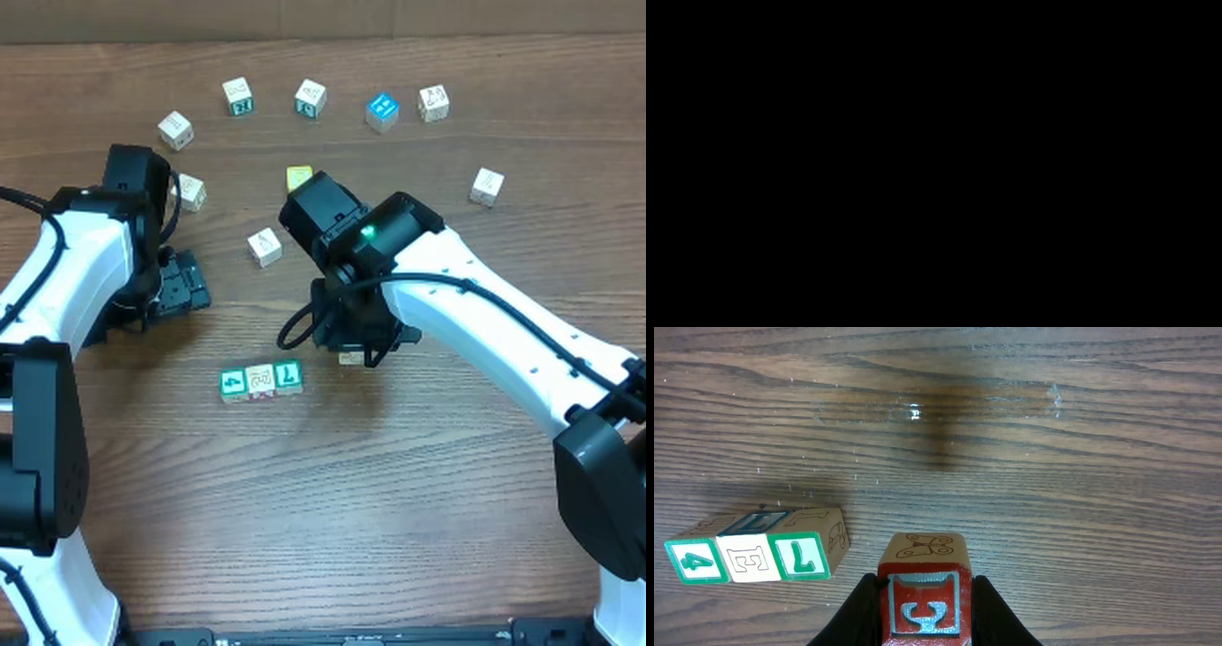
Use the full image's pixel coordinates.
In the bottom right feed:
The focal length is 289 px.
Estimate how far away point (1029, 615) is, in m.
0.194
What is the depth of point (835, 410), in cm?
15.5
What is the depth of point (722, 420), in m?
0.161
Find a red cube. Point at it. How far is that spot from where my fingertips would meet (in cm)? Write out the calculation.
Where the fingertips would meet: pixel (935, 591), depth ≈ 9.5 cm
Red cube: pixel (922, 593), depth ≈ 8.4 cm
Forward = object depth - fingertip depth = 8.4 - 9.5 = -1.1 cm
Right of the fingertips ≈ -0.4 cm
Down from the fingertips ≈ -0.3 cm
Distance = √(forward² + right² + down²) = √((-1.1)² + (-0.4)² + (-0.3)²) = 1.2 cm
